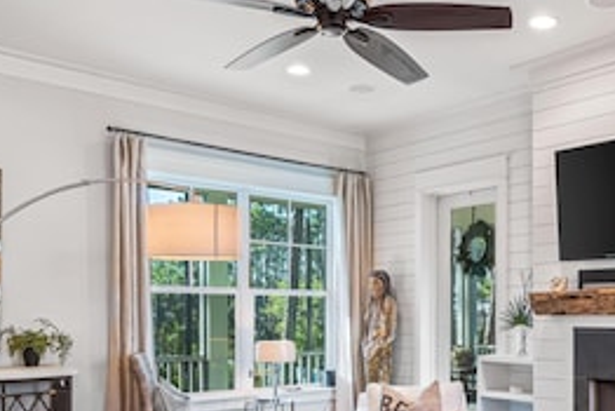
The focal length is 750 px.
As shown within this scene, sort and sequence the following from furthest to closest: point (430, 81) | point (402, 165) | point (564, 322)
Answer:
1. point (402, 165)
2. point (430, 81)
3. point (564, 322)

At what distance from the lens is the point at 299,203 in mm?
6575

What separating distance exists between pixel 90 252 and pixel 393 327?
2.30 m

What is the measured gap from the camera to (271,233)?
6379 millimetres

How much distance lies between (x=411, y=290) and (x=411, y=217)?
61cm

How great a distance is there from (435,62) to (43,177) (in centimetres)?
262

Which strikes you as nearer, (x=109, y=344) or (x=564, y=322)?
(x=564, y=322)

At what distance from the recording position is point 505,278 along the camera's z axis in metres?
5.24

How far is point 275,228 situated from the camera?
21.0ft

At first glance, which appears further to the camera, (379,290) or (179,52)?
(379,290)

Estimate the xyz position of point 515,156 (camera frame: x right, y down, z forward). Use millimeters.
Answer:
(1507, -368, 5362)

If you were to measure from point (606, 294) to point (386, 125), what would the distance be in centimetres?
299

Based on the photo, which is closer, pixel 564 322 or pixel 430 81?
pixel 564 322

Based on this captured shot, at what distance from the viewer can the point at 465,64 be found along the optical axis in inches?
193

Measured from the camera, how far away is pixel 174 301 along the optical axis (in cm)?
587

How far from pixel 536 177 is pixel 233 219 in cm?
188

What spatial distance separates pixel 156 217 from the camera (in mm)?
4431

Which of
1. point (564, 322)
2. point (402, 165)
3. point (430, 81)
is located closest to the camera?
point (564, 322)

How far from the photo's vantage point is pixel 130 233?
545cm

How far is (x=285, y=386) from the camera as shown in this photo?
6.20 metres

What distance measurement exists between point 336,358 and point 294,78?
2.41 meters

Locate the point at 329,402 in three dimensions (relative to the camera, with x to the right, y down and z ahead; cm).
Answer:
(19, 168, 632)

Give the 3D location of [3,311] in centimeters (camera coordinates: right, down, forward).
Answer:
(-182, 68, 507)
